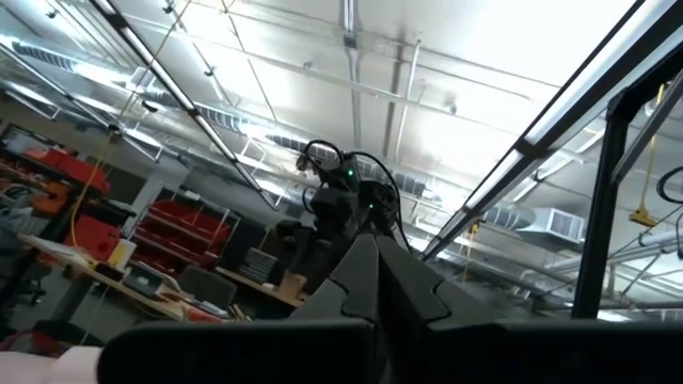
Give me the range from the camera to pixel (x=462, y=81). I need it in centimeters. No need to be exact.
roughly 278 centimeters
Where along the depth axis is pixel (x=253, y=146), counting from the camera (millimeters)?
roughly 4976 millimeters
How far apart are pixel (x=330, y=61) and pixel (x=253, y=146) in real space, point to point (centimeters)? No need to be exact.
roughly 222 centimeters
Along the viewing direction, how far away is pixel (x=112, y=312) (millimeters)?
roughly 2643 millimeters
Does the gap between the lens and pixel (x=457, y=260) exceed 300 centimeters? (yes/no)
yes
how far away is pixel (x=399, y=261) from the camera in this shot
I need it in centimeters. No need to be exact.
roughly 8 centimeters
